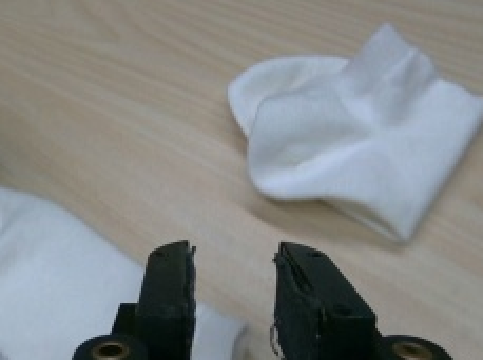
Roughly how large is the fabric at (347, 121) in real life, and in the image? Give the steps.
Real size ≈ 9.5 cm
Opposite edges: (255, 65), (443, 181)
Size in pixels = √((443 - 255)² + (181 - 65)²) = 221 px
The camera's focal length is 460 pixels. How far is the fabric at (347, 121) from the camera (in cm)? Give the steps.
Depth = focal length · real size / size in pixels = 460 · 9.5 / 221 = 19.8 cm
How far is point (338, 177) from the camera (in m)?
0.173
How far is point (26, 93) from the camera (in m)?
0.249
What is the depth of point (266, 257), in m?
0.179
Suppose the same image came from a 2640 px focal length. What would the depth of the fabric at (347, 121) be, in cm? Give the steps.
Depth = focal length · real size / size in pixels = 2640 · 9.5 / 221 = 113.5 cm
